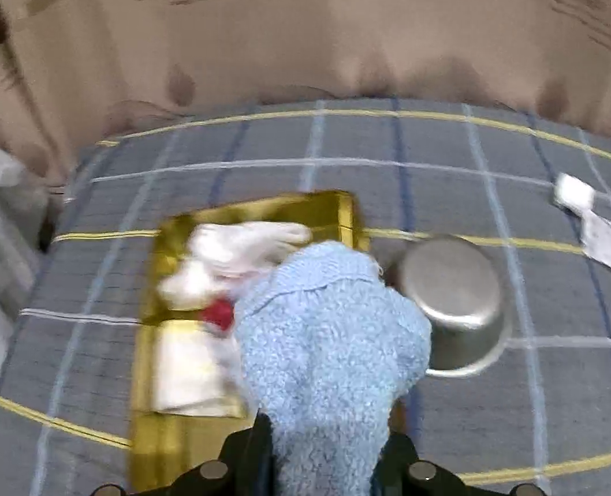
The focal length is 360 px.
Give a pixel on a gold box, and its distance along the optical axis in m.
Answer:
[160,428], 0.220 m

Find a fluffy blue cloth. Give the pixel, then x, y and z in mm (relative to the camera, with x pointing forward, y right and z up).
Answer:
[329, 366], at (102, 7, -36)

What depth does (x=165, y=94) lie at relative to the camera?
504 mm

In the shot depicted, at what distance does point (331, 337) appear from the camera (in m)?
0.11

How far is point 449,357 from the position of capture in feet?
0.79

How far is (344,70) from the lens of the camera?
0.46 metres

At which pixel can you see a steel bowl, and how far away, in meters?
(460, 302), 0.237 meters

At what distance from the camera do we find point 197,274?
28.1 cm

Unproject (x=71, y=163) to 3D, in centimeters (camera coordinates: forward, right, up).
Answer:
(49.5, -39.3, 16.0)

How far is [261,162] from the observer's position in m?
0.42

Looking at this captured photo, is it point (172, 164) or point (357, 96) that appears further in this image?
point (357, 96)

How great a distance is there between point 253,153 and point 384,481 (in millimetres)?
415

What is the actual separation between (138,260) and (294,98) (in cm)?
32.5

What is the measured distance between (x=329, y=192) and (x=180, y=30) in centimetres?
34.9

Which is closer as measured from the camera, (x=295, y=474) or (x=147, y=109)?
(x=295, y=474)

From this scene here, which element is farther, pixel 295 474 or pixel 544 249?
pixel 544 249

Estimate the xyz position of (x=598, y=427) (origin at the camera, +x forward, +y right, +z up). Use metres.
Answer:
(0.188, 0.243, -0.135)

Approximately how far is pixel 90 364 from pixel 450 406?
312 mm

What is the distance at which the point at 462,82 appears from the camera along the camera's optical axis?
44.1 centimetres

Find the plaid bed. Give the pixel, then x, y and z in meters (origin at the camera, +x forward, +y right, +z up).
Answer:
[583, 387], at (0.213, 0.236, -0.107)

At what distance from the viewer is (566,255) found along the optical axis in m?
0.30
